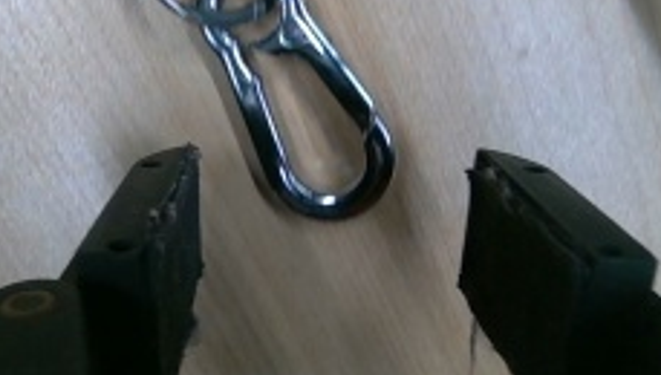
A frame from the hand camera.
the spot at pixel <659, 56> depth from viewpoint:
125 millimetres
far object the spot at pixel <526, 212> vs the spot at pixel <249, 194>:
The spot at pixel <249, 194>
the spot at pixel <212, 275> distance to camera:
122 millimetres
